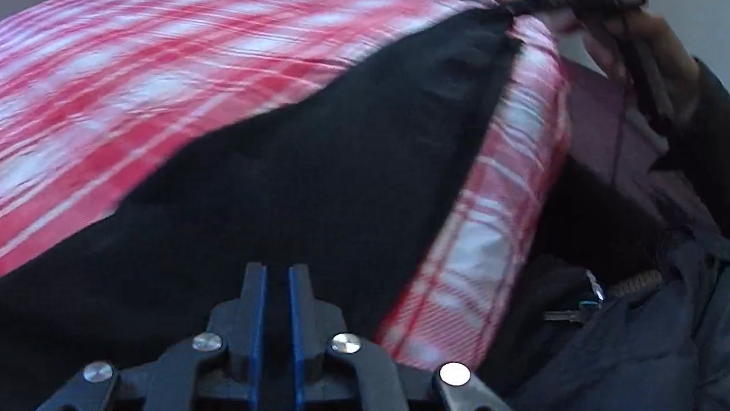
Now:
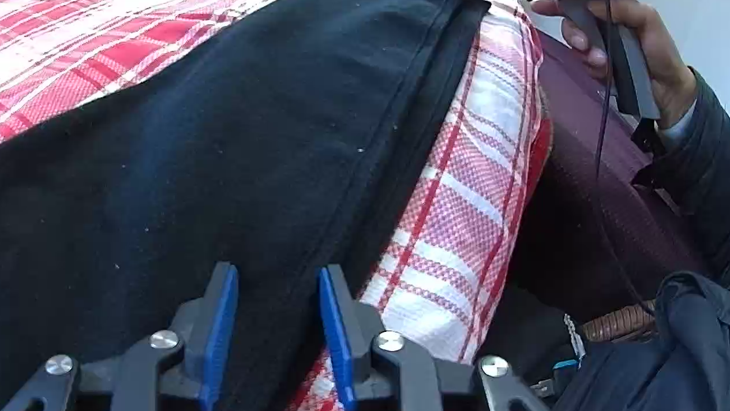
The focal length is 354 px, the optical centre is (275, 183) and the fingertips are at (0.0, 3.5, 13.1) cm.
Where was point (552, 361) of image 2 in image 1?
[577, 299]
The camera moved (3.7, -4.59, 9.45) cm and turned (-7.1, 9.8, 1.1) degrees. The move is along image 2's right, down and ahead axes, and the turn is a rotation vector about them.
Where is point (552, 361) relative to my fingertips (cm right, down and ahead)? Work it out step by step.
In image 1: (577, 299)
Lens distortion: too large to triangulate
Depth ≈ 14.7 cm
Right of the camera ≈ 17.1 cm
Down from the camera ≈ 11.0 cm
From the fingertips = (right, down, depth) - fingertips = (17.1, 11.0, 14.7) - (0.0, 3.5, 13.1) = (17.1, 7.5, 1.6) cm
If I closed now, would that point be between the fingertips? no
